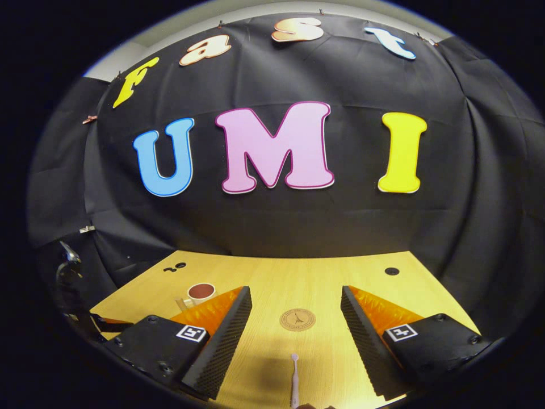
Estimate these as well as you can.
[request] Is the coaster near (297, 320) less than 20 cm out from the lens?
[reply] no
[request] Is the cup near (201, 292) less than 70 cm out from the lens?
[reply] yes
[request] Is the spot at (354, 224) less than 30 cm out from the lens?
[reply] no
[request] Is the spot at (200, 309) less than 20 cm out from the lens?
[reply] yes
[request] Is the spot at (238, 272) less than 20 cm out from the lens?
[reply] no
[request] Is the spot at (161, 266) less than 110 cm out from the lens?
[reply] yes
